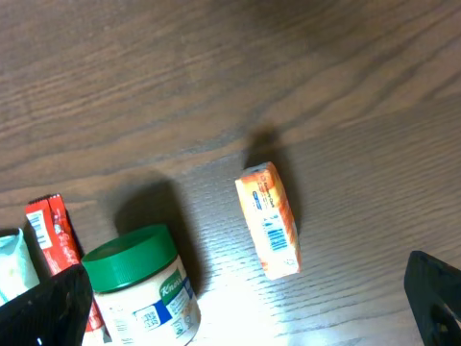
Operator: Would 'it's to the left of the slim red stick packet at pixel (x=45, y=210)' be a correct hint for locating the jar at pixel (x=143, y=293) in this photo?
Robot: No.
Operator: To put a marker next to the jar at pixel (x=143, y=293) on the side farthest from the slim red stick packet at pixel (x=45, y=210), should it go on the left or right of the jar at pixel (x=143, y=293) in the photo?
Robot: Right.
